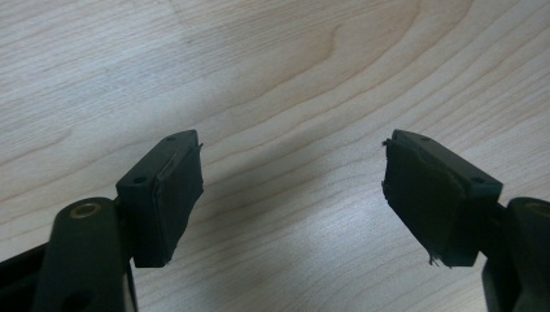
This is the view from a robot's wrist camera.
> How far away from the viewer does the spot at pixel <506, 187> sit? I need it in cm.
Looks like 14.6 centimetres.
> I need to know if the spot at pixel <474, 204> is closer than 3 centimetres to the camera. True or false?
false
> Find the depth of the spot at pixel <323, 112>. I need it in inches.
Roughly 5.4 inches from the viewpoint.
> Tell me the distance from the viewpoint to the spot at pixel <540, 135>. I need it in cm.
The depth is 15.0 centimetres.
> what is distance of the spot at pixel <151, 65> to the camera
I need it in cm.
It's about 12.9 centimetres away.
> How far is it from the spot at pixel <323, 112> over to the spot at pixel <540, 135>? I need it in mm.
approx 121 millimetres
